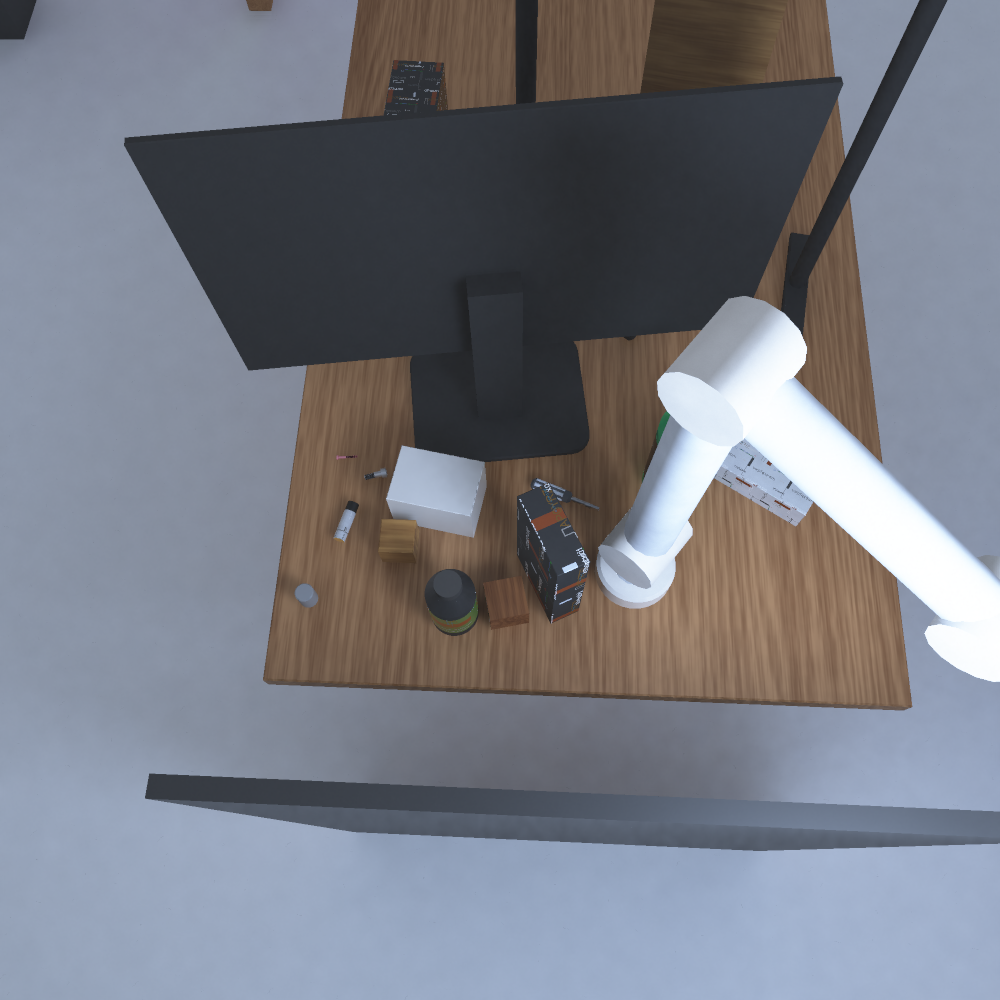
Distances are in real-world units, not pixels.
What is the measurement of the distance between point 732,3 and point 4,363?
1.858 m

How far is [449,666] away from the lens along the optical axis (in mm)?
1037

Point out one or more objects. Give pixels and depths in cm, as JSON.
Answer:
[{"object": "battery", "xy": [346, 521], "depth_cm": 109.0}, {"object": "cylinder", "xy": [306, 595], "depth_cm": 104.0}]

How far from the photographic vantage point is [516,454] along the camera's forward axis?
112.3 centimetres

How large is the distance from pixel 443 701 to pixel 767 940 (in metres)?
0.729

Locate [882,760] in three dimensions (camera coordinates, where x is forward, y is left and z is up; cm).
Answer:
(173.1, -73.3, -49.9)

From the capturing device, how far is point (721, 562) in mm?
1077

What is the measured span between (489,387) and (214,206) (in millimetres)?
389

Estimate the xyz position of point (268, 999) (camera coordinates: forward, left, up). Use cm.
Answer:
(160.0, 41.0, -88.5)

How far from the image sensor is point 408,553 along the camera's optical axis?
3.437ft

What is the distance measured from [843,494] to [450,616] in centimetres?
46.2

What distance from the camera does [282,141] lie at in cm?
71.5

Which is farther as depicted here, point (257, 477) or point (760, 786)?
point (257, 477)

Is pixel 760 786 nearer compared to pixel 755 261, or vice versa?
pixel 755 261

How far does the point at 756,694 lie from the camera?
1019mm

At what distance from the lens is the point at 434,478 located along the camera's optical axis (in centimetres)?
104.2

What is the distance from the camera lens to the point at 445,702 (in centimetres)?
178.7

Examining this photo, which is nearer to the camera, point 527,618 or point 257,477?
point 527,618
